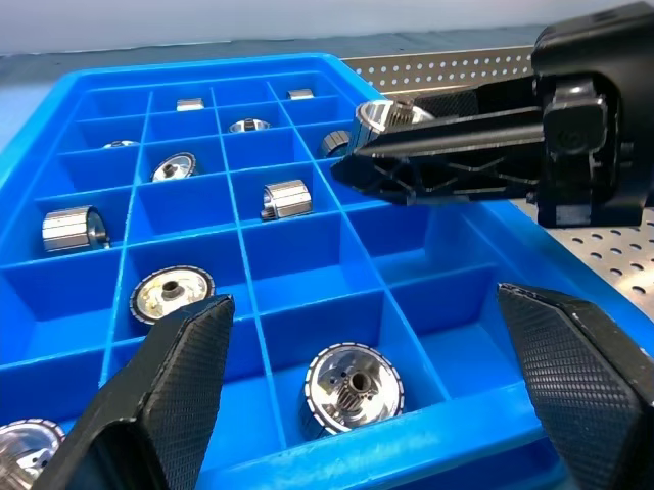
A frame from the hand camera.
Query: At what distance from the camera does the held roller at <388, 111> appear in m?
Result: approximately 0.162 metres
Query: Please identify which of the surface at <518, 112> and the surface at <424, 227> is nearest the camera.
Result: the surface at <518, 112>
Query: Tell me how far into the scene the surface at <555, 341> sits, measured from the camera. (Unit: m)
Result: approximately 0.079 metres
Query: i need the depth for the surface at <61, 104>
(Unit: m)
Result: approximately 0.259 metres
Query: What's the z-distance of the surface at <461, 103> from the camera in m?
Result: approximately 0.173 metres
